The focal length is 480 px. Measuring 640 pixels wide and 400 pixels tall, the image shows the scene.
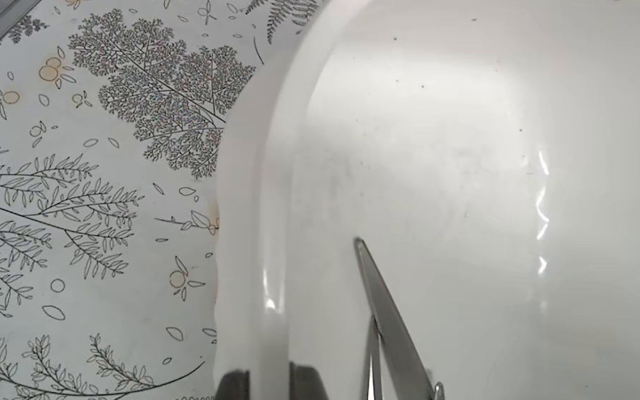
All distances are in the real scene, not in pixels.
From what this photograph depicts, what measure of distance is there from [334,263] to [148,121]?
16.0 centimetres

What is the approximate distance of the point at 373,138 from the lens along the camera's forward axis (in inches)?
6.29

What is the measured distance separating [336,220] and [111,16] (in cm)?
21.9

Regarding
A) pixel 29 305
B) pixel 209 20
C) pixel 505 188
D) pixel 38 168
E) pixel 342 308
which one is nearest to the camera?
pixel 342 308

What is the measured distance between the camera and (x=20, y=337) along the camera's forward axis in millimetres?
208

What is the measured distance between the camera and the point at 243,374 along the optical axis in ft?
0.30

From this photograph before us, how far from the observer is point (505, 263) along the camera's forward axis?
0.19 meters

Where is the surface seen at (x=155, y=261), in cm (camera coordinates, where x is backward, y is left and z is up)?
(-23.5, 8.2, -2.8)

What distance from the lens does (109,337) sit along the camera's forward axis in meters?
0.22

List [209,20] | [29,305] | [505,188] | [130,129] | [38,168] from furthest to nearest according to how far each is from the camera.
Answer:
[209,20], [130,129], [38,168], [29,305], [505,188]

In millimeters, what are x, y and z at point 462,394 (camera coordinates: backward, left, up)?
(-183, -47, -60)

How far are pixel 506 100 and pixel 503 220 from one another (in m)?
0.04

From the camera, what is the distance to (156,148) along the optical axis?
257 millimetres

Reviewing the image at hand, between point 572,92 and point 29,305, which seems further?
point 29,305

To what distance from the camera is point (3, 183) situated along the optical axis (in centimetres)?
22.8

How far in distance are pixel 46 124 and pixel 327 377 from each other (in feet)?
0.64

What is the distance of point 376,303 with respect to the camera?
0.16m

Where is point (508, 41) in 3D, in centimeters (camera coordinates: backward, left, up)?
(-15.8, -6.0, 4.9)

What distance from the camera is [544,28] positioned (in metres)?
0.15

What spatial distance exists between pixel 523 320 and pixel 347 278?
76 millimetres

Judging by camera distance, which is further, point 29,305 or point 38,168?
point 38,168

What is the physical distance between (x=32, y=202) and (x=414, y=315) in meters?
0.19
